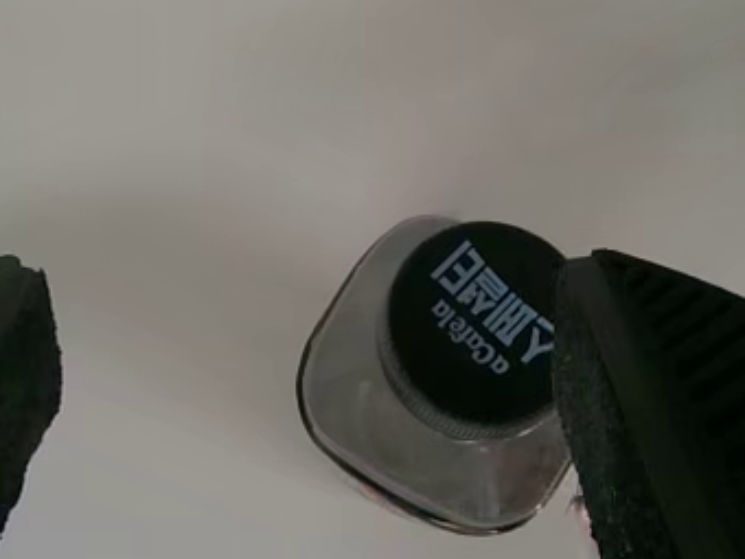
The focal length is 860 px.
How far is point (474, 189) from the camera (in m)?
0.342
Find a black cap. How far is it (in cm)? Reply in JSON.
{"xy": [467, 325], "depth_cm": 15.7}
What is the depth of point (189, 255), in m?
0.330
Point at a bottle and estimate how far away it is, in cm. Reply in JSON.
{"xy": [423, 391], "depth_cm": 15.3}
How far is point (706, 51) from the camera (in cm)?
36.6
